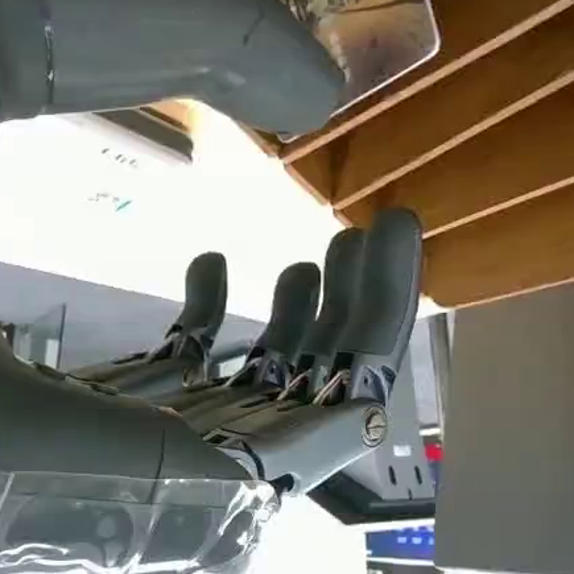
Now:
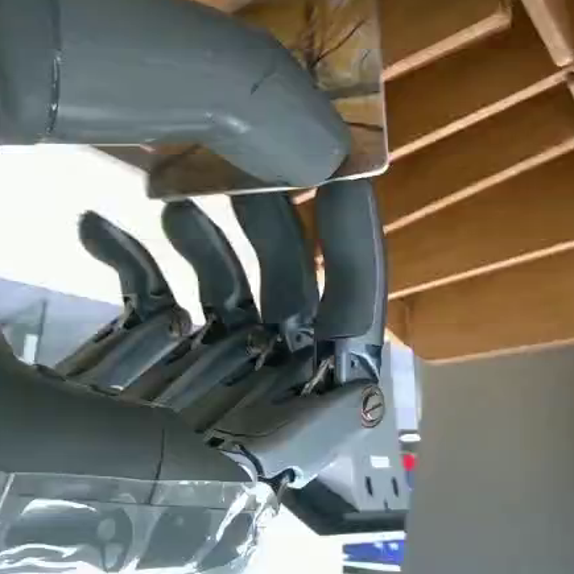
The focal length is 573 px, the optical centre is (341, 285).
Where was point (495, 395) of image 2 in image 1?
[514, 349]
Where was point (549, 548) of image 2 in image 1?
[573, 489]
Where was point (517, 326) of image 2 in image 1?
[538, 262]
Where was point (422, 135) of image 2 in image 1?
[444, 63]
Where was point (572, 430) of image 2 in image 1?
out of view
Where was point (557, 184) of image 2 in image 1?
[573, 115]
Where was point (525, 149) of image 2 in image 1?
[543, 75]
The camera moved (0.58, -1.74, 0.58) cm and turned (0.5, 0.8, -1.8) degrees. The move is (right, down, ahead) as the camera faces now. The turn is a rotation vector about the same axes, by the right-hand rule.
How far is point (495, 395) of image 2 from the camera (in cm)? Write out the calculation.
In image 1: (514, 349)
Lens distortion: small
Corrected for the turn = (514, 349) rotated by (-0.5, -0.8, 1.8) degrees = (503, 359)
Shift in y = 359 - 395 = -36 px
Pixels from centre = 359 - 285 = 74 px
Depth = (focal length · move down - pixels from centre · move ahead) / shift = (573 · (-1.74) - 74 · 0.58) / (-36) = (-997.02 - 42.92) / (-36) = -1039.94 / (-36) = 28.9 cm
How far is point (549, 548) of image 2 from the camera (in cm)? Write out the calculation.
In image 1: (573, 489)
Lens distortion: small
Corrected for the turn = (573, 489) rotated by (-0.5, -0.8, 1.8) degrees = (558, 501)
Shift in y = 501 - 548 = -47 px
Pixels from centre = 501 - 285 = 216 px
Depth = (focal length · move down - pixels from centre · move ahead) / shift = (573 · (-1.74) - 216 · 0.58) / (-47) = (-997.02 - 125.28) / (-47) = -1122.3 / (-47) = 23.9 cm
